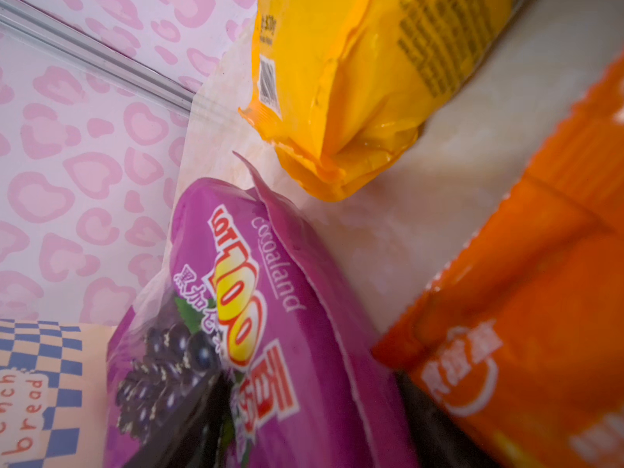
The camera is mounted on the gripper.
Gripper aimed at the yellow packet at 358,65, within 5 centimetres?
no
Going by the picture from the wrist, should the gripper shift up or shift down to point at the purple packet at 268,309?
up
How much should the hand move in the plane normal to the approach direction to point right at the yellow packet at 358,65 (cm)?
1.6 centimetres to the right / 9.4 centimetres up
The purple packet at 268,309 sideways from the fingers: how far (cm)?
1.0 centimetres to the left
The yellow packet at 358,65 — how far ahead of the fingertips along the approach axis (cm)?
2.4 centimetres
